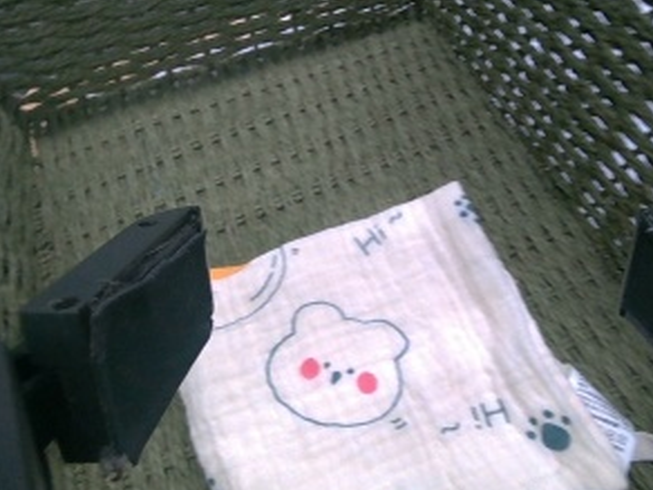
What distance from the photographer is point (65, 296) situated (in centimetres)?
7.1

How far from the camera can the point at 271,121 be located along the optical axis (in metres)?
0.284

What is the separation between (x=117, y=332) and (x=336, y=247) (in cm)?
14.9

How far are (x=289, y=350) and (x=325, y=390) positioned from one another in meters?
0.022

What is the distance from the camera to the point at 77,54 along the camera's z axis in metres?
0.273

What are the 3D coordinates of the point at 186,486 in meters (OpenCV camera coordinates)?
(-0.054, 0.096, 0.199)

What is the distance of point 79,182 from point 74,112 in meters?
0.050

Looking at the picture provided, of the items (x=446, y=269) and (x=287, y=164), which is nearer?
(x=446, y=269)

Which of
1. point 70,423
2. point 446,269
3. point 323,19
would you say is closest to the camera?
point 70,423

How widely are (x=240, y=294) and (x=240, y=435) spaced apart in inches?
2.23

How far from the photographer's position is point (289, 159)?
0.269 meters

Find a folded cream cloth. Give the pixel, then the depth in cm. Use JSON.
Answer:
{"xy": [381, 388], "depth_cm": 18.9}

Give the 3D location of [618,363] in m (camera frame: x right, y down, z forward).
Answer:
(0.128, 0.052, 0.198)

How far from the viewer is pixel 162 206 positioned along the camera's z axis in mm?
264

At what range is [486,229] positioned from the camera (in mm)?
236

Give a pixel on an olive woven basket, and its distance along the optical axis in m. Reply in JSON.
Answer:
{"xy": [247, 119], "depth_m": 0.286}

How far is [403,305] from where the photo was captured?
0.668ft

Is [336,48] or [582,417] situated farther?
[336,48]

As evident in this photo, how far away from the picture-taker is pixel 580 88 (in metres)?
0.197
